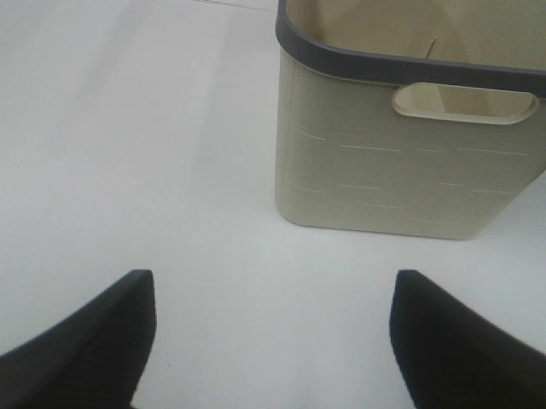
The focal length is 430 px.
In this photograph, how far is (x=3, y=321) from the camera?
356 mm

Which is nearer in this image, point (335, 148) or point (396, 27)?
point (335, 148)

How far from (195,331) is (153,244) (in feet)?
0.314

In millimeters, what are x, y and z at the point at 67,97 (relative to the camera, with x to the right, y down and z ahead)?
(-249, -112, 523)

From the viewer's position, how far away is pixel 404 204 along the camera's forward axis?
375 millimetres

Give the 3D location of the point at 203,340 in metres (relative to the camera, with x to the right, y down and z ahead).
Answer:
(-0.058, 0.125, 0.355)

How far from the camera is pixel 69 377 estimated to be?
0.072 meters

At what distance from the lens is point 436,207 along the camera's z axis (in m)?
0.375

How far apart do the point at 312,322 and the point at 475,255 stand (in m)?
0.179

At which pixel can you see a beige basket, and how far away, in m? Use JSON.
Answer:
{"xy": [409, 170], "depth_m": 0.333}

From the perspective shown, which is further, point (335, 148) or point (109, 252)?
point (109, 252)

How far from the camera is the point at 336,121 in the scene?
0.292 m

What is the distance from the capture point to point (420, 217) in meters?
0.392

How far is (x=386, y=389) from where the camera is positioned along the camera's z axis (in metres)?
0.338

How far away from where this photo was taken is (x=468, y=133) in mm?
291

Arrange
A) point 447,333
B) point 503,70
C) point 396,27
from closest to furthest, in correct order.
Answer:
point 447,333 → point 503,70 → point 396,27

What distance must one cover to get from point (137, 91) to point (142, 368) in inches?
18.85

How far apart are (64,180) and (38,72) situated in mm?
192
